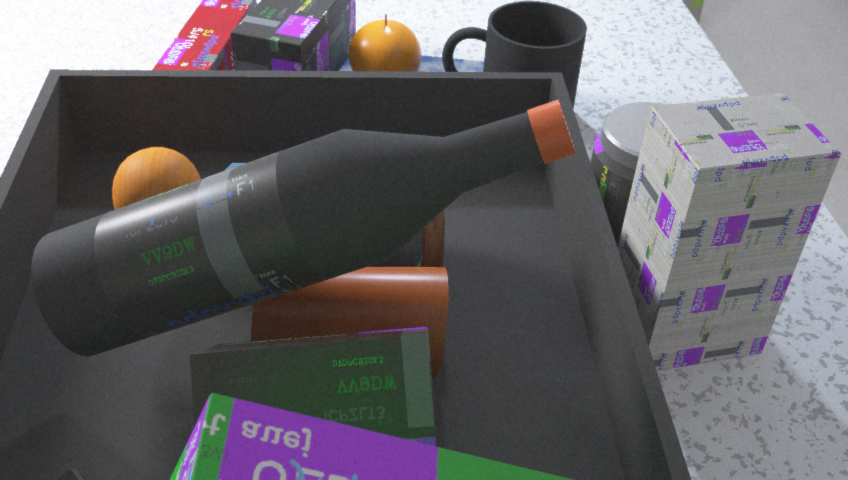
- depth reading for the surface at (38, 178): 682 mm.
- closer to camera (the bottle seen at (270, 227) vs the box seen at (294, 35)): The bottle.
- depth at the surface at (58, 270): 523 mm.
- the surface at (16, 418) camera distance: 574 mm.
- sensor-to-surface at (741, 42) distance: 2766 mm.
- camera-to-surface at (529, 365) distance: 623 mm.
